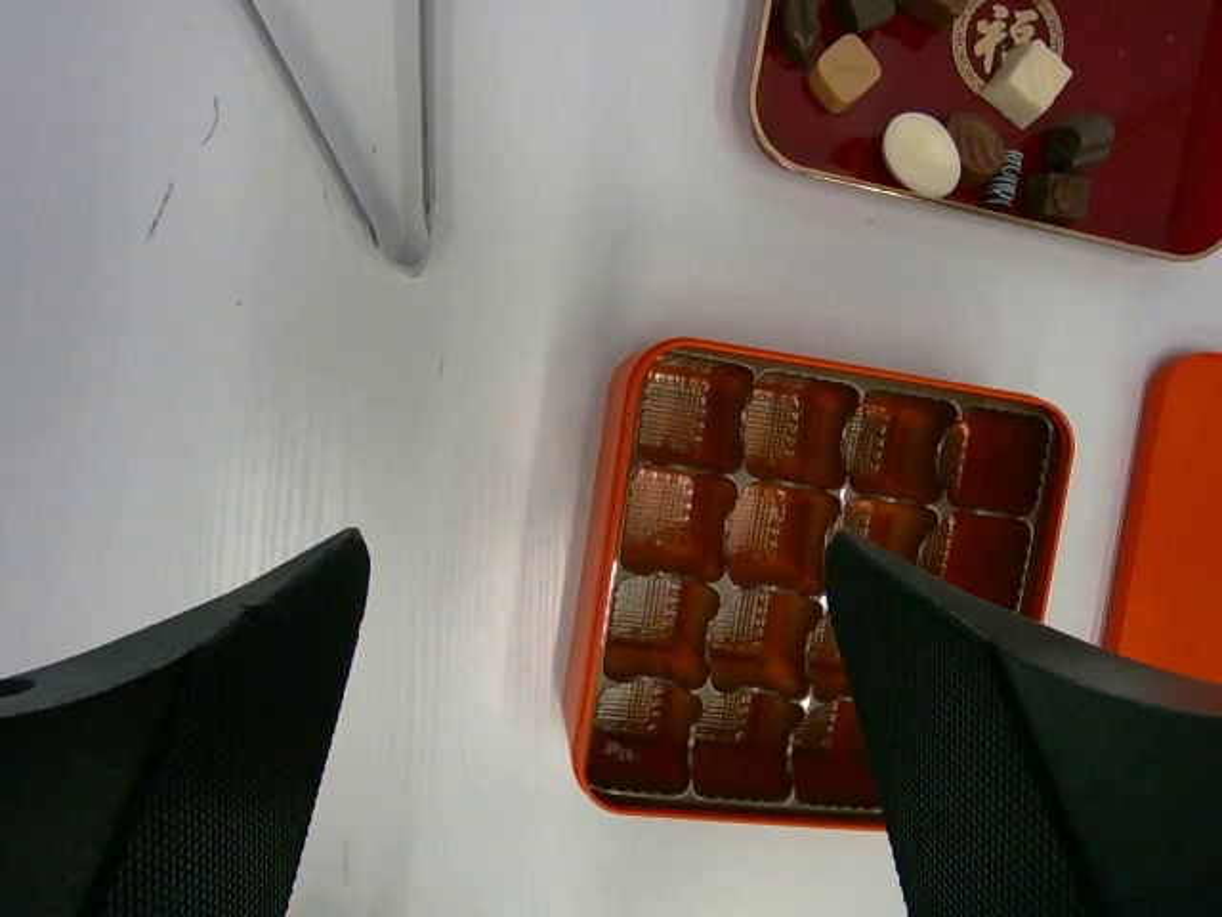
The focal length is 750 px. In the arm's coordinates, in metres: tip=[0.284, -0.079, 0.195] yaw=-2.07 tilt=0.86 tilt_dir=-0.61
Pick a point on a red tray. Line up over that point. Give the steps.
Red tray: at (1142, 58)
Where the gripper would land: (545, 492)
Error right in the image: about 0.279 m
Error up in the image: about 0.203 m
Image right, in the arm's axes = (cos(yaw), sin(yaw)) = (cos(-2.07), sin(-2.07)) = (-0.479, -0.878)
Image up, in the arm's axes = (-sin(yaw), cos(yaw)) = (0.878, -0.479)
Move = error right * image right + error up * image up = 0.279 * (-0.479, -0.878) + 0.203 * (0.878, -0.479) = (0.045, -0.342) m
Target = tip + move = (0.284, -0.079) + (0.045, -0.342) = (0.329, -0.421) m
Length of the move = sqrt(0.045^2 + (-0.342)^2) = 0.345 m
Lined up already (within 0.02 m)? 0.345 >= 0.02, so no
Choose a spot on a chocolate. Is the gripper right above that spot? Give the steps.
Chocolate: at (978, 142)
Where the gripper would land: (545, 492)
Error right in the image: about 0.188 m
Error up in the image: about 0.154 m
Image right, in the arm's axes = (cos(yaw), sin(yaw)) = (cos(-2.07), sin(-2.07)) = (-0.479, -0.878)
Image up, in the arm's axes = (-sin(yaw), cos(yaw)) = (0.878, -0.479)
Move = error right * image right + error up * image up = 0.188 * (-0.479, -0.878) + 0.154 * (0.878, -0.479) = (0.045, -0.239) m
Target = tip + move = (0.284, -0.079) + (0.045, -0.239) = (0.329, -0.318) m
Length of the move = sqrt(0.045^2 + (-0.239)^2) = 0.243 m
Lined up (within 0.02 m)? 0.243 >= 0.02, so no
